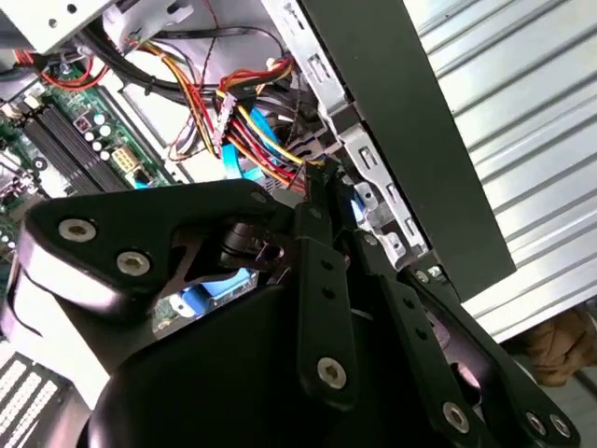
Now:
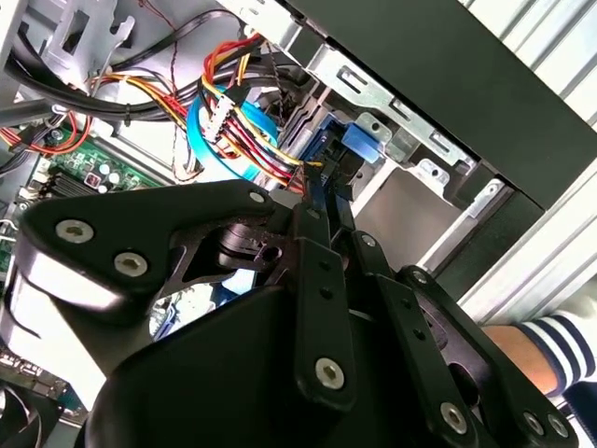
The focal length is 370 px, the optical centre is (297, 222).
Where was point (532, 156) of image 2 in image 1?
[468, 262]
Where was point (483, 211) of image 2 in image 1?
hidden
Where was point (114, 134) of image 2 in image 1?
[120, 91]
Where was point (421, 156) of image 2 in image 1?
[391, 230]
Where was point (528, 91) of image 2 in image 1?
[482, 216]
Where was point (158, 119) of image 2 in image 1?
[176, 100]
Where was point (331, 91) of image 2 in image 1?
[341, 149]
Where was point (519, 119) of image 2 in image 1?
[469, 233]
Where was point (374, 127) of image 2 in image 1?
[366, 195]
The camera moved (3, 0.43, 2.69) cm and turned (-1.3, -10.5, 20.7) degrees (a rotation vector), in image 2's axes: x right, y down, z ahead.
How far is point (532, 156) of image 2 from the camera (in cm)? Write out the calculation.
In image 1: (468, 262)
Lens distortion: small
Corrected for the turn = (468, 262) rotated by (1.3, 10.5, -20.7) degrees = (560, 175)
Disparity in x = 560 - 532 = 28 px
Pixels from centre = 560 - 297 = 263 px
Depth = (focal length × move right - pixels from centre × move ahead) / disparity = (370 × 3 - 263 × 2.69) / 28 = (1110 - 707.47) / 28 = 402.53 / 28 = 14.4 cm
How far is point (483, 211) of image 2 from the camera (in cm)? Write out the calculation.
In image 1: hidden, so can't triangulate
Depth by eye ≈ 16.7 cm
